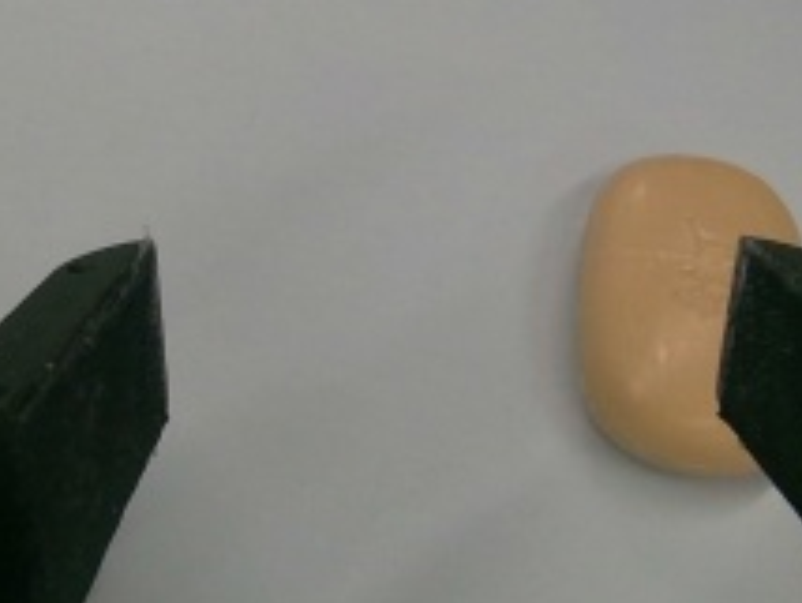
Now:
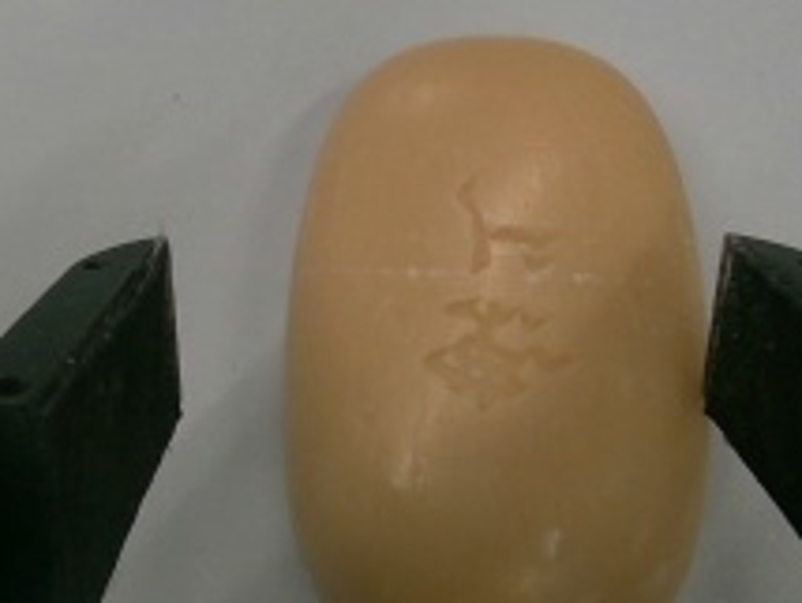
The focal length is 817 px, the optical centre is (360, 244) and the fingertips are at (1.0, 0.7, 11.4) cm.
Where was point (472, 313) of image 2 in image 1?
[694, 276]
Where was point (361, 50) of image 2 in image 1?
[604, 159]
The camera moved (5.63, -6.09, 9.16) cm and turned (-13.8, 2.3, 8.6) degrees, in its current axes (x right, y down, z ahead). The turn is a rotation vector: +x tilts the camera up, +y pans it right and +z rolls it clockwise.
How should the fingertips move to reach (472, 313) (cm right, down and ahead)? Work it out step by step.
Same point in image 1: (694, 276)
Lens distortion: small
Corrected for the turn = (694, 276) rotated by (13.8, -2.3, -8.6) degrees = (651, 30)
Disparity in y = 30 - 313 = -283 px
Pixels from centre = 30 - 244 = -214 px
Depth = (focal length · move down - pixels from centre · move ahead) / disparity = (817 · (-6.09) - (-214) · 9.16) / (-283) = (-4975.53 - (-1960.24)) / (-283) = -3015.29 / (-283) = 10.7 cm
Right of the camera = (x - centre x) · depth / focal length = (472 - 360) · 10.7 / 817 = 1.5 cm
Down from the camera = (y - centre y) · depth / focal length = (313 - 244) · 10.7 / 817 = 0.9 cm
Offset = (right, down, depth) - fingertips = (1.5, 0.9, 10.7) - (1.0, 0.7, 11.4) = (0.5, 0.2, -0.7) cm
If I closed now, would that point be between the fingertips? yes
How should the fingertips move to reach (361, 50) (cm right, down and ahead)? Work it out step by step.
Same point in image 1: (604, 159)
Lens distortion: small
Corrected for the turn = (604, 159) rotated by (13.8, -2.3, -8.6) degrees = (551, -82)
Disparity in x = 551 - 361 = 190 px
Pixels from centre = 551 - 360 = 191 px
Depth = (focal length · move right - pixels from centre · move ahead) / disparity = (817 · 5.63 - 191 · 9.16) / 190 = (4599.71 - 1749.56) / 190 = 2850.15 / 190 = 15.0 cm
Right of the camera = (x - centre x) · depth / focal length = (361 - 360) · 15.0 / 817 = 0.0 cm
Down from the camera = (y - centre y) · depth / focal length = (50 - 244) · 15.0 / 817 = -3.6 cm
Offset = (right, down, depth) - fingertips = (0.0, -3.6, 15.0) - (1.0, 0.7, 11.4) = (-1.0, -4.3, 3.6) cm
If I closed now, would that point be between the fingertips? no
